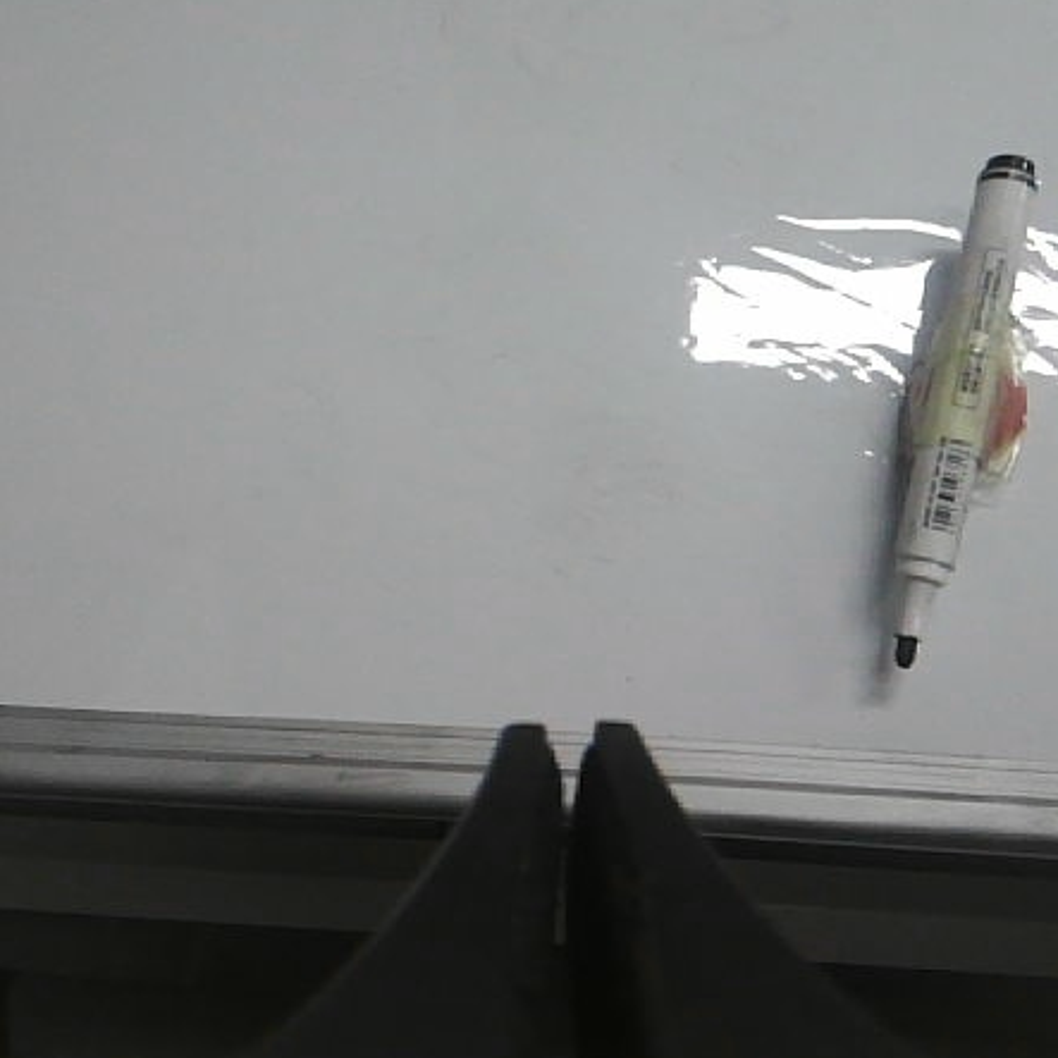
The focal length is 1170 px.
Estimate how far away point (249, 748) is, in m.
0.290
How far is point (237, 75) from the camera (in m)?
0.359
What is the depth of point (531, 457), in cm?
31.7
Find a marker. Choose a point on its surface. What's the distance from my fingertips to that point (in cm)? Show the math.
Where the fingertips would meet: pixel (566, 807), depth ≈ 11.6 cm
Marker: pixel (963, 390), depth ≈ 29.5 cm
Forward = object depth - fingertip depth = 29.5 - 11.6 = 17.9 cm
Right of the fingertips ≈ 9.8 cm
Down from the fingertips ≈ -5.4 cm
Total distance = √(forward² + right² + down²) = √(17.9² + 9.8² + (-5.4)²) = 21.1 cm
